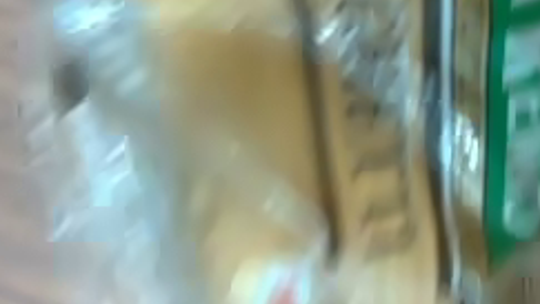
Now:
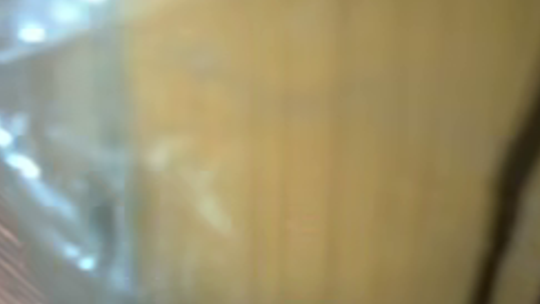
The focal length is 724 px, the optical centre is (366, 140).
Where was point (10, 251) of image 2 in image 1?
[8, 177]
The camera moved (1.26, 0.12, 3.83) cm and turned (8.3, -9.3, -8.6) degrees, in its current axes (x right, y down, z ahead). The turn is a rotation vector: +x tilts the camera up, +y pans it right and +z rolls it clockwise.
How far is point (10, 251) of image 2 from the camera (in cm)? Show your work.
Match in image 1: (8, 177)
Lens distortion: small
With the camera's turn undone = (8, 177) rotated by (-8.3, 9.3, 8.6) degrees = (132, 235)
Disparity in x = 132 - 10 = 122 px
Pixels from centre = 132 - 366 = -234 px
Depth = (focal length · move right - pixels from centre · move ahead) / disparity = (724 · 1.26 - (-234) · 3.83) / 122 = (912.24 - (-896.22)) / 122 = 1808.46 / 122 = 14.8 cm
